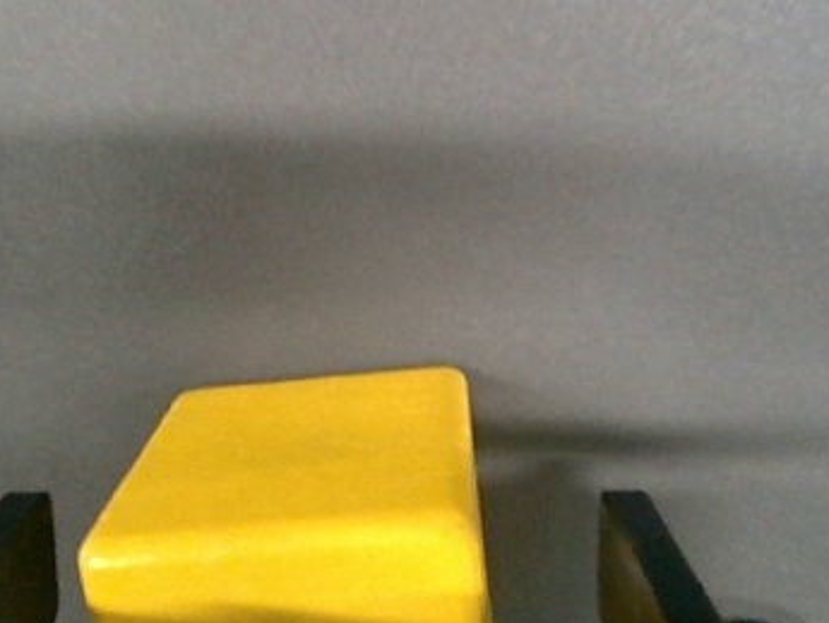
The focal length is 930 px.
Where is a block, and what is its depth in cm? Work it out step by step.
Pixel: (284, 559)
Endpoints: (88, 602), (483, 566)
Size in the image = √((483 - 88)² + (602 - 566)²) = 397 px
Real size ≈ 4.7 cm
Depth = focal length · real size / size in the image = 930 · 4.7 / 397 = 11.0 cm
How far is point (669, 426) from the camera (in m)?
0.159
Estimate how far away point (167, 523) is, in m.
0.114
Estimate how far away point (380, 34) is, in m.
0.149
